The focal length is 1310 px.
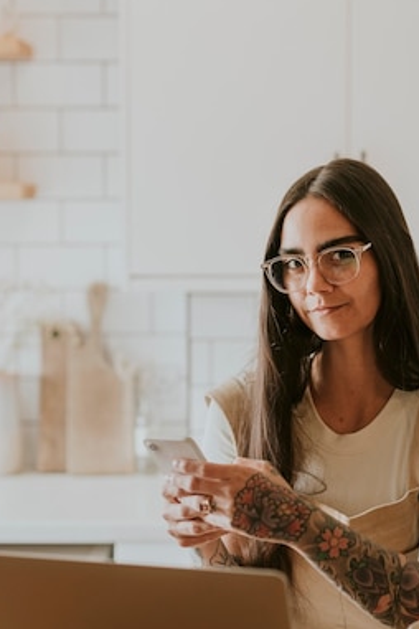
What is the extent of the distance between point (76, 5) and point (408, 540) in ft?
6.95

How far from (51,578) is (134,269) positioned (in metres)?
1.97

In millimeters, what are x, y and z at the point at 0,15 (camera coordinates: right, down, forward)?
(-574, -822, 3632)

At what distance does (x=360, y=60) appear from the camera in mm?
3341

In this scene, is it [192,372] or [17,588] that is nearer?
[17,588]

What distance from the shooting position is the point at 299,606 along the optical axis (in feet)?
7.41

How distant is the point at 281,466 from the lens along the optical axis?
2334 millimetres

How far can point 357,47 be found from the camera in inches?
131

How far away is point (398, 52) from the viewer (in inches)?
131

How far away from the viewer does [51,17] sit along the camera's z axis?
3.80m

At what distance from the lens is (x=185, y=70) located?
11.0 feet

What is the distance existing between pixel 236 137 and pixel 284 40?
0.90ft

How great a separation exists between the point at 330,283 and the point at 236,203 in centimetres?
116

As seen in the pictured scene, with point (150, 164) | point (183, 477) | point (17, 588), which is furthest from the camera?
point (150, 164)

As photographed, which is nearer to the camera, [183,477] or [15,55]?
[183,477]

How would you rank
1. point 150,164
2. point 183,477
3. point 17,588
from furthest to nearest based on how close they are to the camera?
point 150,164, point 183,477, point 17,588

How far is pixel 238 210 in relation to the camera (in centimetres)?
339

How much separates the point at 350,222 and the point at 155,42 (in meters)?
1.29

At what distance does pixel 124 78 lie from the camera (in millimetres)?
3371

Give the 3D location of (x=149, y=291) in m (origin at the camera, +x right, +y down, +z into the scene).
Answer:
(-0.17, -0.06, 3.64)

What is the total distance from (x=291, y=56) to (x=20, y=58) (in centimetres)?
81

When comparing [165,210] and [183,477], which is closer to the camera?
[183,477]

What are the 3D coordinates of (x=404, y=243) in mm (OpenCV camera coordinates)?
(340, -124, 2277)
